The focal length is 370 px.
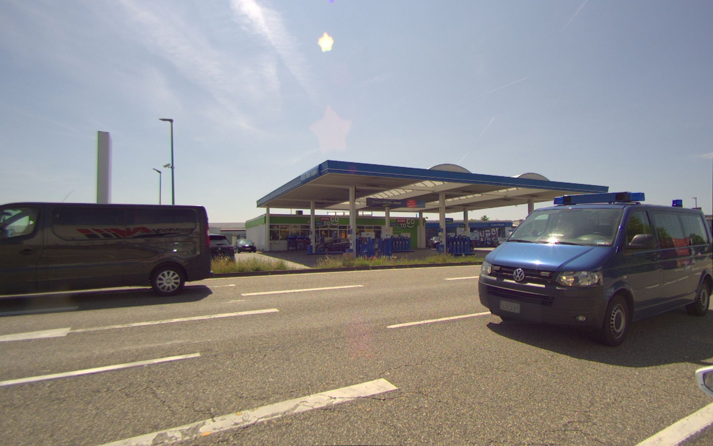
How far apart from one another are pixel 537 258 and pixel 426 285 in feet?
11.0

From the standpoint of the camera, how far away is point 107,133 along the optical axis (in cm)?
1136

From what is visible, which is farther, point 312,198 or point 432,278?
point 312,198

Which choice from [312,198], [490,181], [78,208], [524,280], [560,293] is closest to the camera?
[560,293]

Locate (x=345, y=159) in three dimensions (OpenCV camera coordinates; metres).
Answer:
(-0.76, -3.63, 20.98)

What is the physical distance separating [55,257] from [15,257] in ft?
1.94

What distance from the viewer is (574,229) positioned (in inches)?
279

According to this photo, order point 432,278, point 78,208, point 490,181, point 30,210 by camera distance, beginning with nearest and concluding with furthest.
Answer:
1. point 30,210
2. point 78,208
3. point 432,278
4. point 490,181

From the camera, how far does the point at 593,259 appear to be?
17.0ft

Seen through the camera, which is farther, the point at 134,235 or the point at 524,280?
the point at 134,235

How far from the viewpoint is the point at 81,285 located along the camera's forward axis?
776 centimetres

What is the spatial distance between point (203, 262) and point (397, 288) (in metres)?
4.42

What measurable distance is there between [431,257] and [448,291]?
7394 mm

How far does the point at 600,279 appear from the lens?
16.7ft

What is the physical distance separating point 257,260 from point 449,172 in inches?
633

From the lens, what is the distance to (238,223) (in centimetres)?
874

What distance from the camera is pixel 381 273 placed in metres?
10.8

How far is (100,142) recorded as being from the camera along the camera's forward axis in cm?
1100

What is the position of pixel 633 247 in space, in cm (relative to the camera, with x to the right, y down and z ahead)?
(394, 30, 525)

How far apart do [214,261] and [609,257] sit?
299 inches

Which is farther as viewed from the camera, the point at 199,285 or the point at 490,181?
the point at 490,181

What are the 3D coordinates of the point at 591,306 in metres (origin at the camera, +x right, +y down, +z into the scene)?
(3.24, 1.08, 5.11)

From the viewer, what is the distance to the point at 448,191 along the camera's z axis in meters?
33.7
